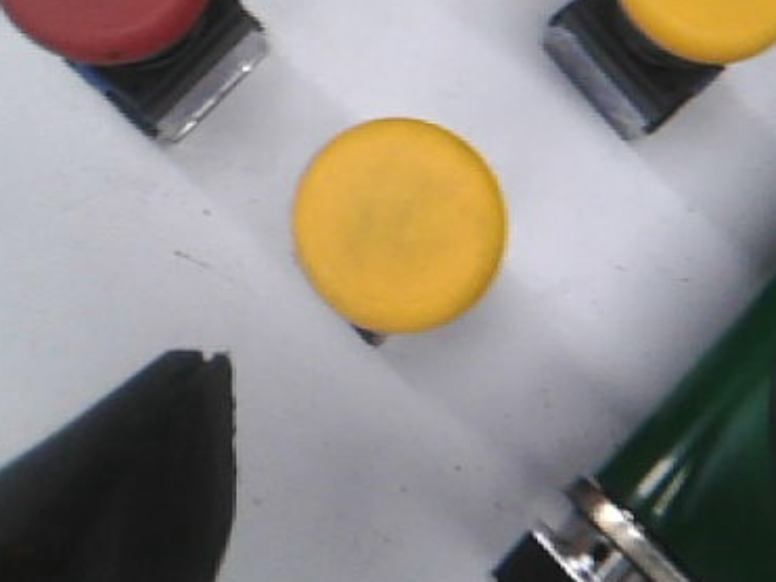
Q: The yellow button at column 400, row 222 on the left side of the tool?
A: yes
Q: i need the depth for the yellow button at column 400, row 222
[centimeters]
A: That's 18.0 centimeters.
